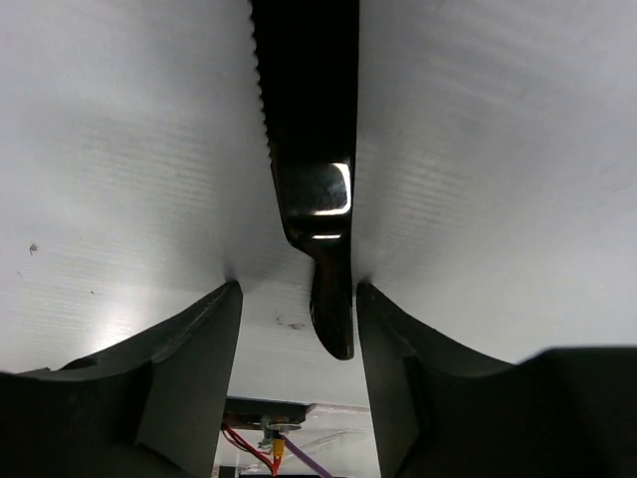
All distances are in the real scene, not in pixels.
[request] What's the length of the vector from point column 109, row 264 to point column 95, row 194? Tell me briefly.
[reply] roughly 3.8 cm
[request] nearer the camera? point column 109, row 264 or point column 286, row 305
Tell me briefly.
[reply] Point column 109, row 264.
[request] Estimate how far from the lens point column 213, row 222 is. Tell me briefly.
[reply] Depth: 11.6 cm.
